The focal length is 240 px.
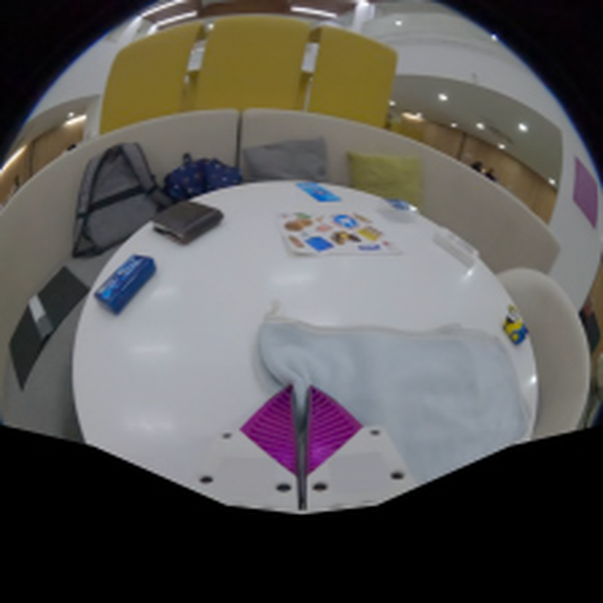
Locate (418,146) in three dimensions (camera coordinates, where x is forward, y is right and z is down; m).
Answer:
(0.965, 0.643, -0.848)

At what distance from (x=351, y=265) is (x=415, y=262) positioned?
0.461 ft

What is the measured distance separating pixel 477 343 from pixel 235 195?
21.84 inches

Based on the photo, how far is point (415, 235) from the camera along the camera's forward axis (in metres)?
0.480

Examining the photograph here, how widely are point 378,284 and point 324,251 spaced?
0.100m

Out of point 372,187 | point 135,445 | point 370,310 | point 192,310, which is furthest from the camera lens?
point 372,187

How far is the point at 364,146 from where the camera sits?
1.033m

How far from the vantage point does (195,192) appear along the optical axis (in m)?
0.842

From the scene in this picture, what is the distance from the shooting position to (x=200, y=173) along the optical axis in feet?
2.751

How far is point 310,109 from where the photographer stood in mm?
993

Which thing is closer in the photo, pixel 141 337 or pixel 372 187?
pixel 141 337

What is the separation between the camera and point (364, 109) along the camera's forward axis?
1.048m

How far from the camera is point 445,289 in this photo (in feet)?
1.165

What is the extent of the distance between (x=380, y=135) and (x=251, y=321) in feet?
4.140

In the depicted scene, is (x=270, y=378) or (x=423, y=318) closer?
(x=270, y=378)

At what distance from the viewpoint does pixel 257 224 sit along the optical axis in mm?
407

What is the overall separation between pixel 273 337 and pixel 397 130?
28.075ft

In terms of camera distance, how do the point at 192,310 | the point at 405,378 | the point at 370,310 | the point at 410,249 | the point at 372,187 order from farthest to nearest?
the point at 372,187 > the point at 410,249 > the point at 370,310 > the point at 192,310 > the point at 405,378

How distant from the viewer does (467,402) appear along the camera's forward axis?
18.6 cm

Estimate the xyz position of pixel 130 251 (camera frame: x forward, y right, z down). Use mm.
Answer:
(312, -289, -83)

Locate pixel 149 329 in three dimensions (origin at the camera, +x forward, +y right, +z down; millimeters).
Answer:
(224, -172, 33)

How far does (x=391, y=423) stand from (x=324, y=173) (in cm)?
114.1

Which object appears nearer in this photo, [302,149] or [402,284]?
[402,284]
